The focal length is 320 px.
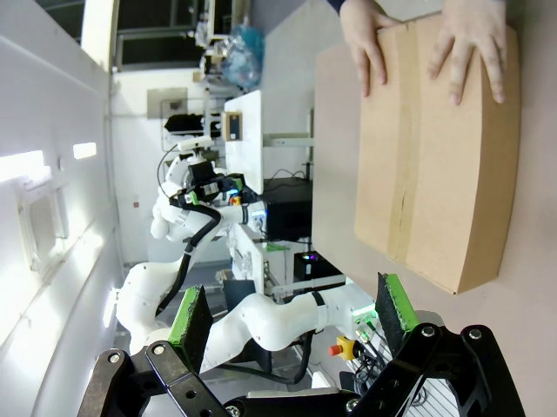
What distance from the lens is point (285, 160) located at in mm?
3079

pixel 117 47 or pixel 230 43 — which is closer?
pixel 230 43

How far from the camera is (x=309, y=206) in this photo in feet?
6.30

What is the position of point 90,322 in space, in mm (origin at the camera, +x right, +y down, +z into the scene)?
(-2380, 1356, 3357)

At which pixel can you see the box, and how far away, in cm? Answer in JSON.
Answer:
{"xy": [435, 156], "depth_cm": 35.9}

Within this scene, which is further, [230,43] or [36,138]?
[230,43]

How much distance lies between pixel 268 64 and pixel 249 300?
3.42 metres

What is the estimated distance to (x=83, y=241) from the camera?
136.24 inches

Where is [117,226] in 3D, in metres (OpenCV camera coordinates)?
(-2.952, 0.192, 5.294)

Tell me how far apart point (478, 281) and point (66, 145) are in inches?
154.73

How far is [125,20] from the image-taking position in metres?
4.30

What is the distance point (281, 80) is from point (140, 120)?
3.03 meters

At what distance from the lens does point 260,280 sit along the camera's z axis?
186.3cm

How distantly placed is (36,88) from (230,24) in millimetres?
3265

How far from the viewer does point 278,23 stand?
3.11 metres

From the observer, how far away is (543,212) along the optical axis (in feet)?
0.97

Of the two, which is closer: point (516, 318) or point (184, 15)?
point (516, 318)

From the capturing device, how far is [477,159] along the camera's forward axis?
0.972 ft
